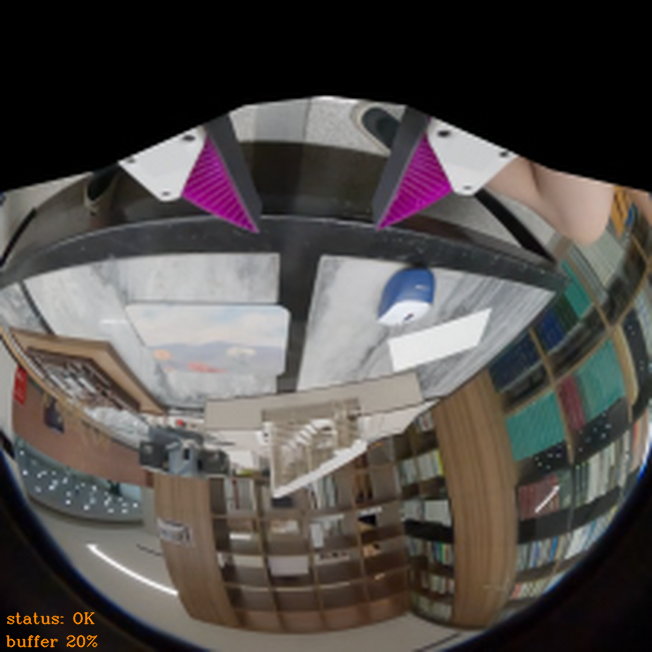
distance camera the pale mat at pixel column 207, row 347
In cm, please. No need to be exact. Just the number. 41
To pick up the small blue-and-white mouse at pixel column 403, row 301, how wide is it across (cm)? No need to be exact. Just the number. 6
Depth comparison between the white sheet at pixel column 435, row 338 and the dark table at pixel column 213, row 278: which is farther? white sheet
